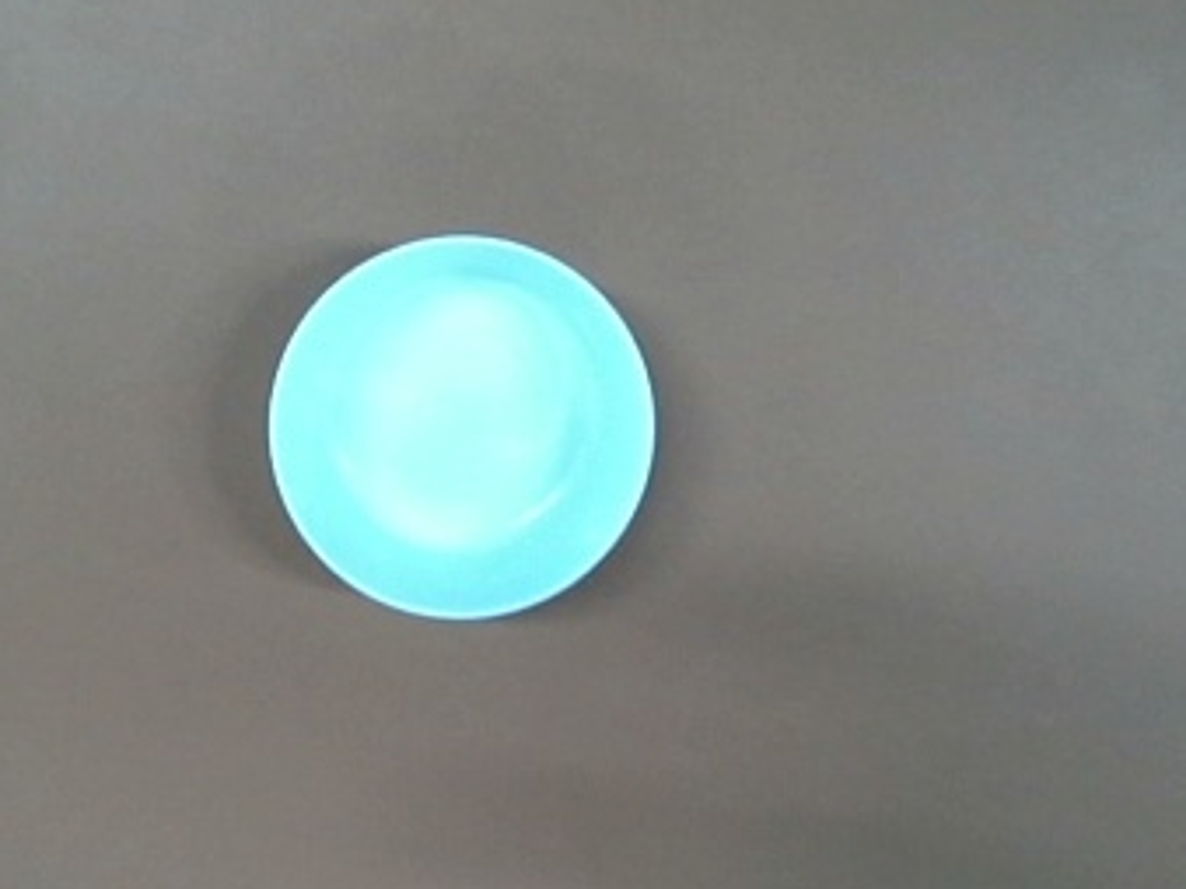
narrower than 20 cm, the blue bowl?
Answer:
Yes.
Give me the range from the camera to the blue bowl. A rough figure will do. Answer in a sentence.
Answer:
That's 46 cm.
